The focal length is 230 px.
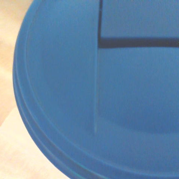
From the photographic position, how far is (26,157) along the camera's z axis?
1.276 ft

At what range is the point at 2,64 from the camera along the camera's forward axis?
42.0 cm

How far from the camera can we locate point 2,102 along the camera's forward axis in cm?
40.2

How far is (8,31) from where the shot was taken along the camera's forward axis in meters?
0.437

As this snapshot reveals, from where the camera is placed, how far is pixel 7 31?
43.7 centimetres

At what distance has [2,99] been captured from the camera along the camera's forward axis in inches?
15.90

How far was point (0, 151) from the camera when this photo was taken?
15.11 inches
